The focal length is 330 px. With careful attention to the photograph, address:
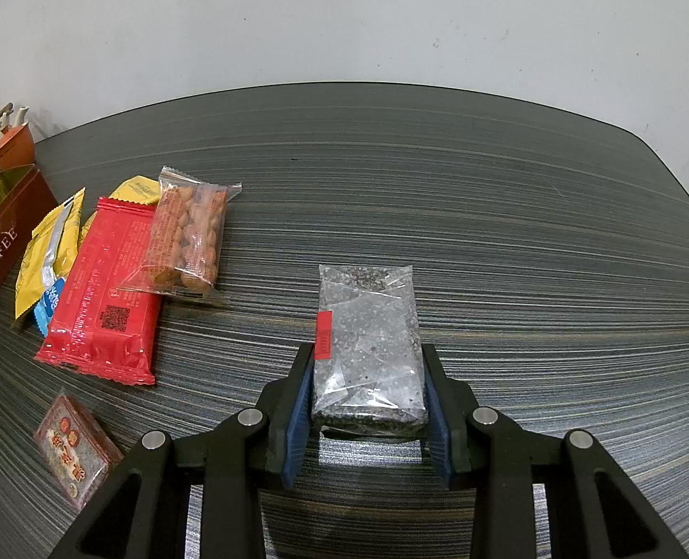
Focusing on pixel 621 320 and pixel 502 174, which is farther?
pixel 502 174

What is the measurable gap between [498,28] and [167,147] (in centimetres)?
37.2

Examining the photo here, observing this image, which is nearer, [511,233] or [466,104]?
[511,233]

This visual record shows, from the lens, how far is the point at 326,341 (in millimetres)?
104

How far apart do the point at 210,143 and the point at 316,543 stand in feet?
0.969

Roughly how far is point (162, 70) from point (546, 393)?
0.518 meters

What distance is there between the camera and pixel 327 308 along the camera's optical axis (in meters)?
0.112

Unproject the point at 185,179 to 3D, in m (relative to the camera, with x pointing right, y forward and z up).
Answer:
(-0.103, 0.186, 0.063)

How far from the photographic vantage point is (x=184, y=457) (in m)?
0.066

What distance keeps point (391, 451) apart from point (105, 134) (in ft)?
1.577

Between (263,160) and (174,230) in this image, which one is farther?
(263,160)

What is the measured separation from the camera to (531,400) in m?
0.115

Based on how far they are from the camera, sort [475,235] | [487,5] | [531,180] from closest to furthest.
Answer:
[475,235], [531,180], [487,5]

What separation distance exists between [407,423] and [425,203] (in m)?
0.141

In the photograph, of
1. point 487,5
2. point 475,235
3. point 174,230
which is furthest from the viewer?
point 487,5

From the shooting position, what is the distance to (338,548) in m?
0.086

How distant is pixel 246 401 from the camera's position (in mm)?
123

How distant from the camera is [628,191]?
0.207 m

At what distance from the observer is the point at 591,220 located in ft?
0.597

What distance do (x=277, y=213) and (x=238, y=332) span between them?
0.264 ft

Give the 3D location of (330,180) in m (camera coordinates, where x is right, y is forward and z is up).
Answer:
(-0.010, 0.211, 0.066)

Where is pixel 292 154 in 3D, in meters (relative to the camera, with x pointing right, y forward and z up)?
(-0.040, 0.235, 0.095)

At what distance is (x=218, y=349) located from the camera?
0.138m
